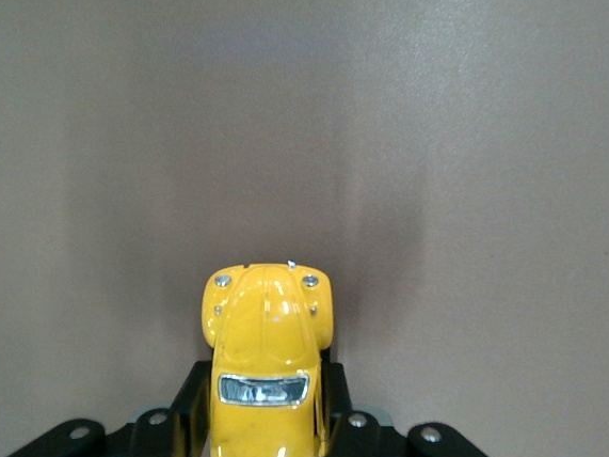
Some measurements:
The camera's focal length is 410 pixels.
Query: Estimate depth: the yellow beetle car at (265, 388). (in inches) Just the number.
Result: 5.1
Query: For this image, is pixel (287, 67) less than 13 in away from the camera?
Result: Yes.
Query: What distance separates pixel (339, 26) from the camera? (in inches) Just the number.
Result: 6.0
